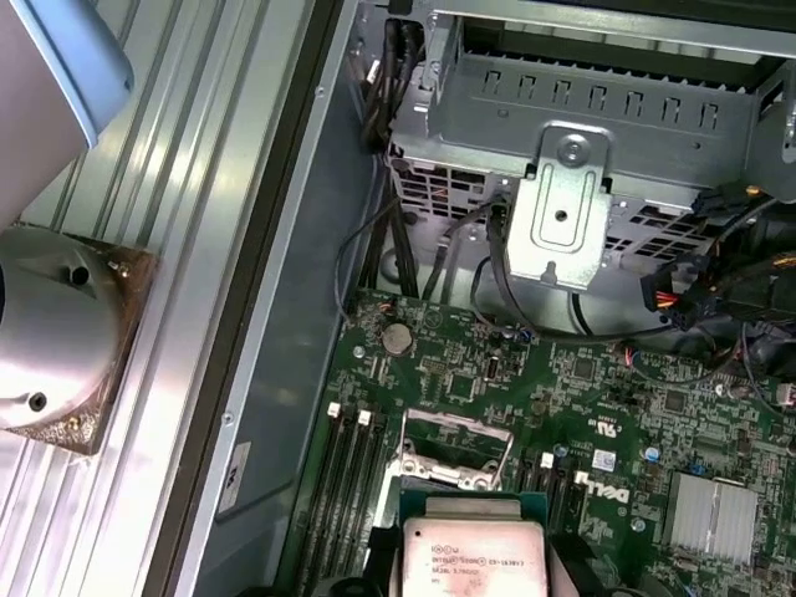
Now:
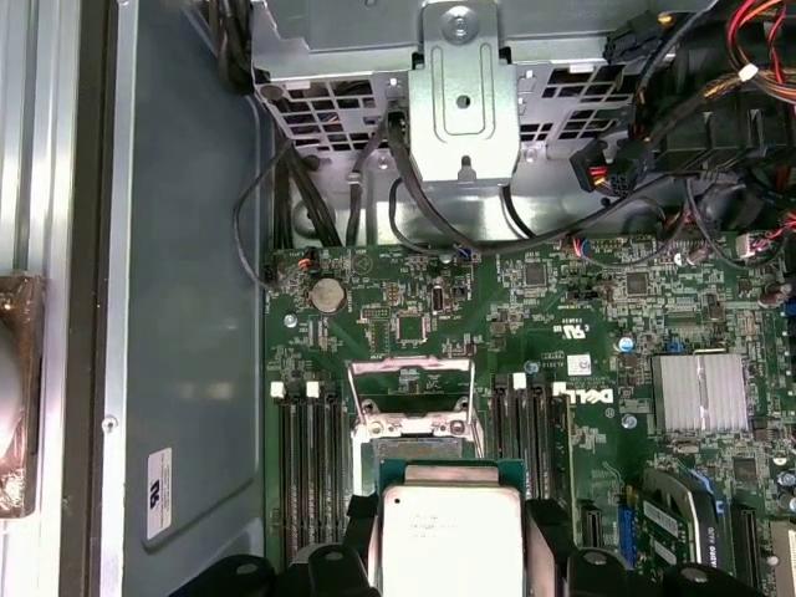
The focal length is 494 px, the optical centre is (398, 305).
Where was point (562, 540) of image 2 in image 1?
on the gripper
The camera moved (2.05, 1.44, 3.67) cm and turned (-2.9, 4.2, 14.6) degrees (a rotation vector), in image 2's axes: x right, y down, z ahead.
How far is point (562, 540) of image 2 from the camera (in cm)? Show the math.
Match in image 1: it moves with the camera, so can't triangulate
Depth by eye: about 11.9 cm
